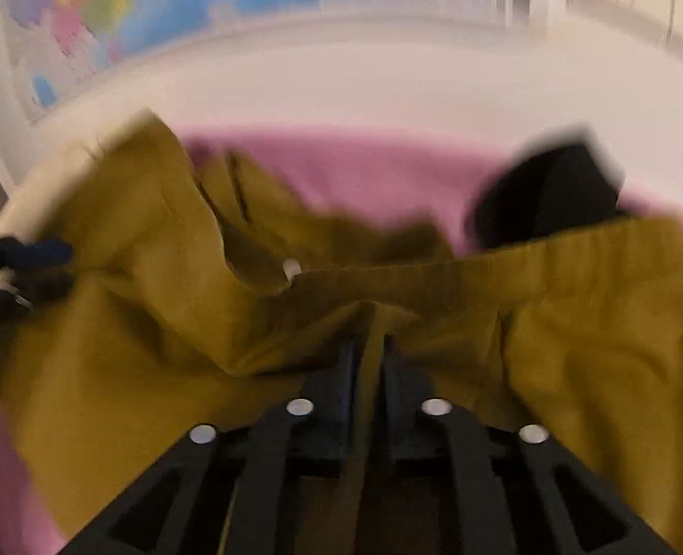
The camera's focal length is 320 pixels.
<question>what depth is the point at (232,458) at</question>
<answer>6.4 cm</answer>
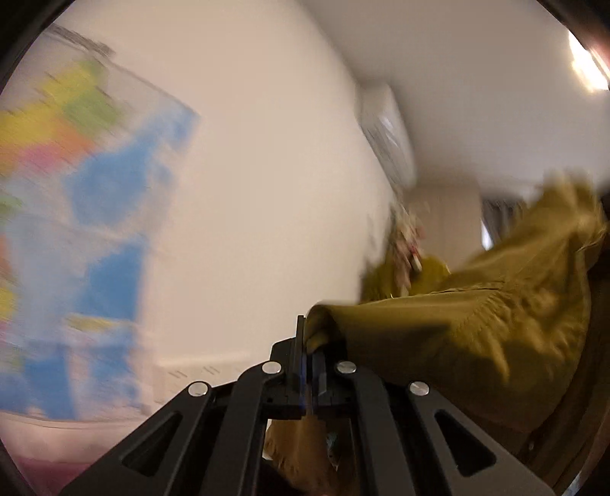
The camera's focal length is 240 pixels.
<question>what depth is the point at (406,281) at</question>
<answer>111.0 cm</answer>
